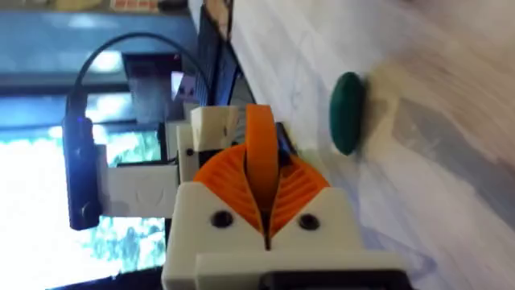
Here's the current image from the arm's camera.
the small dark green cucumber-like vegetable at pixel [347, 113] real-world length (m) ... 0.089
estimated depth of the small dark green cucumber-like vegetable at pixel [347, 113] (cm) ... 30.8
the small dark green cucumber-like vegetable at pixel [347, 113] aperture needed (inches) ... 1.5
